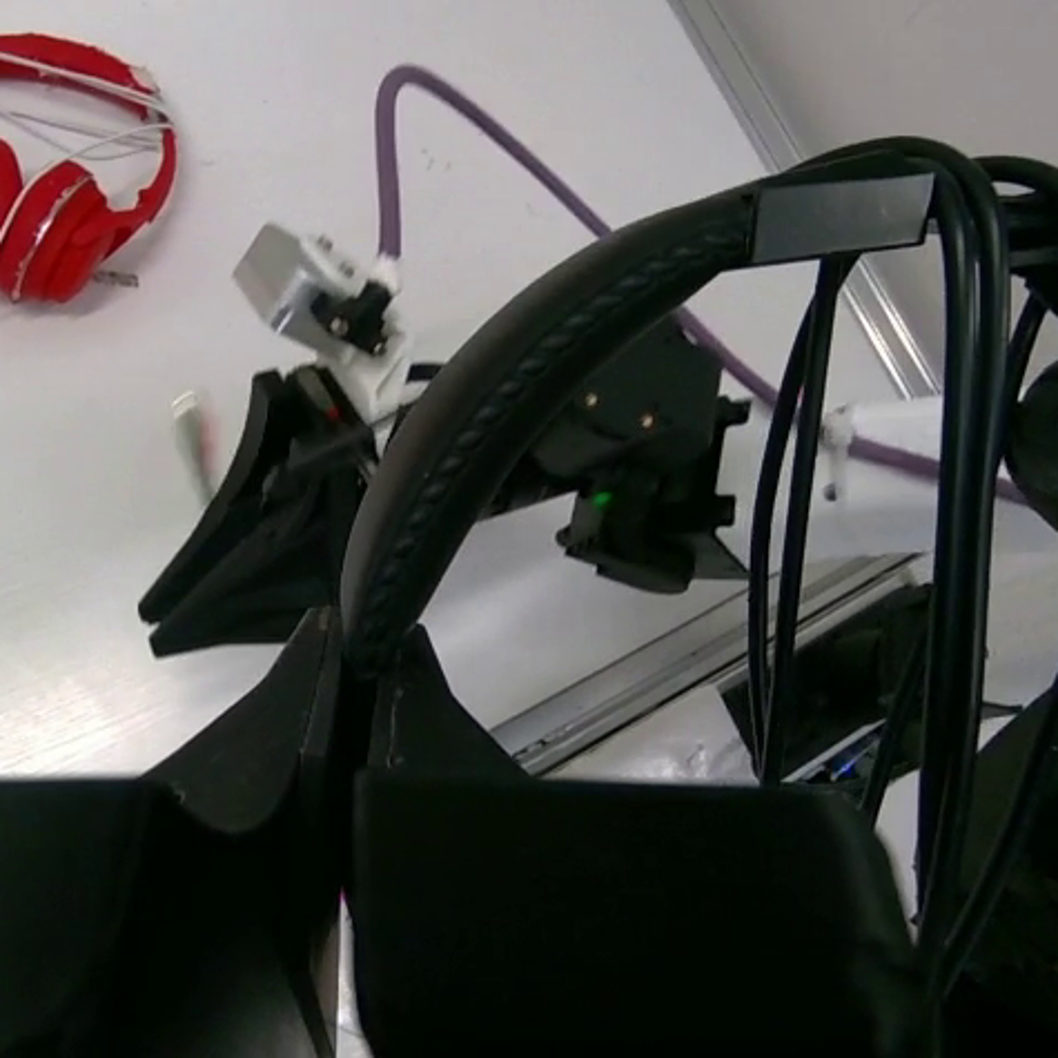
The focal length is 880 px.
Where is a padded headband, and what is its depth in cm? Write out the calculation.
Location: (526, 361)
Edge pixels: (341, 598), (695, 202)
Apparent size = √((695 − 341)² + (598 − 202)²) = 531 px
True size ≈ 6.7 cm
Depth = focal length × true size / apparent size = 880 × 6.7 / 531 = 11.1 cm
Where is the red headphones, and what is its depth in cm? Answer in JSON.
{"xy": [36, 239], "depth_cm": 51.8}
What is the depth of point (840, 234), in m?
0.107
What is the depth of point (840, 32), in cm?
75.3
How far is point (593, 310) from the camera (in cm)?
10.6
